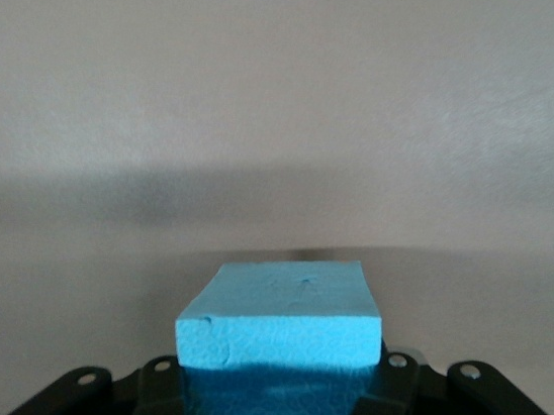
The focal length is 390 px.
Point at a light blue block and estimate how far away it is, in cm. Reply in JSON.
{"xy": [289, 314], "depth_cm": 10.9}
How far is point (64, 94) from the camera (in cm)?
21.6
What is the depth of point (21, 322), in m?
0.227
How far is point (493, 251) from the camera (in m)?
0.201
